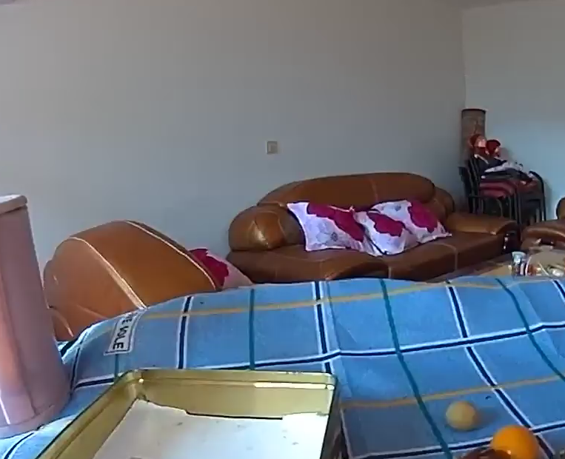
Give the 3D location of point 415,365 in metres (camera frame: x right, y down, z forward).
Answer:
(0.133, 0.135, 0.428)

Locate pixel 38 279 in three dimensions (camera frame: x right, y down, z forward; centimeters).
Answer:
(-26.3, 3.9, 43.5)

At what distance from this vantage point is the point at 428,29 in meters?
4.09

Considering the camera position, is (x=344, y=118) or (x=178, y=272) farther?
(x=344, y=118)

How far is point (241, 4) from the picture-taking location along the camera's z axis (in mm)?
2877

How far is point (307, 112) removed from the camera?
3.29 m

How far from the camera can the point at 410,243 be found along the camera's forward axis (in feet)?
9.32

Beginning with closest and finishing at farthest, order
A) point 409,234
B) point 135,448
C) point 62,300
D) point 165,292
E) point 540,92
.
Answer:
point 135,448, point 165,292, point 62,300, point 409,234, point 540,92

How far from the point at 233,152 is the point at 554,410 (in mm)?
2767

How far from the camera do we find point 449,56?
4.32 meters

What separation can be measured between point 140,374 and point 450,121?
4539 millimetres

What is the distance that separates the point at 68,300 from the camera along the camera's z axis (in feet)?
5.52

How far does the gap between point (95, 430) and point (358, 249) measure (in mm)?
2319

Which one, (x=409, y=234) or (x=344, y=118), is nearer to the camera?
(x=409, y=234)

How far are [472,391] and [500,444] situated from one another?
12.2 cm

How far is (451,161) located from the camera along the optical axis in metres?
4.37

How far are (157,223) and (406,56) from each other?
2727 mm

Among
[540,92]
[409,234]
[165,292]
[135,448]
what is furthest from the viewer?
[540,92]

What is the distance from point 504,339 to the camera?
0.44 meters

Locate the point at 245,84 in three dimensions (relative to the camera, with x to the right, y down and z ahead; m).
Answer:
(-0.269, -0.989, 2.969)

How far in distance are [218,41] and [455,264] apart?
2.14 metres

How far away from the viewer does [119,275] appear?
131.8 cm

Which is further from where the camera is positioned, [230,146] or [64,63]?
[230,146]
